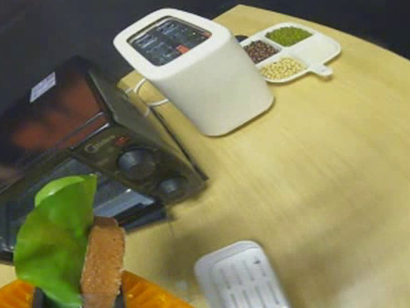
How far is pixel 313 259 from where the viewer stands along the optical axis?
298 millimetres

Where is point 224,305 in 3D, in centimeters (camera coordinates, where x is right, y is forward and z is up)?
(3.1, 26.2, -15.9)

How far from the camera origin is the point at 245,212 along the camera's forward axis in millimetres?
360

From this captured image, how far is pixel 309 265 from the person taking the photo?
29.6 cm

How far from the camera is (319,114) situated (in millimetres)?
375

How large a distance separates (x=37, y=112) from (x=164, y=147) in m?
0.170

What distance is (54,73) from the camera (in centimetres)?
38.4

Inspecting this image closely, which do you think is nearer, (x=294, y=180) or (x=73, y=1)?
(x=294, y=180)

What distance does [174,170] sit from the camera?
32.5 cm

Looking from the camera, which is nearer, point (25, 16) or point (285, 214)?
point (285, 214)

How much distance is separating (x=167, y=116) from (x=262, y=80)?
18.3cm

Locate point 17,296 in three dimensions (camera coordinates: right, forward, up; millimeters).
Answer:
(-68, 92, -66)

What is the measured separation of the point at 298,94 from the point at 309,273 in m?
0.251

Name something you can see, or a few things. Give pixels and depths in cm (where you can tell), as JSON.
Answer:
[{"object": "black toaster oven", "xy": [70, 146], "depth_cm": 24.9}, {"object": "white ridged tray", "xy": [246, 287], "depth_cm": 26.6}, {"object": "white boxy appliance", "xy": [194, 69], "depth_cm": 32.4}, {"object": "wooden table", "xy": [369, 193]}, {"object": "food", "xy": [78, 259]}]

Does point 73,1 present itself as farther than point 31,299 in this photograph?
Yes

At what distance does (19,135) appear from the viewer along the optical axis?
12.41 inches

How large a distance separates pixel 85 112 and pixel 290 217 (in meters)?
0.252

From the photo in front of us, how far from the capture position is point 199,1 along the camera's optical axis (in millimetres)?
605
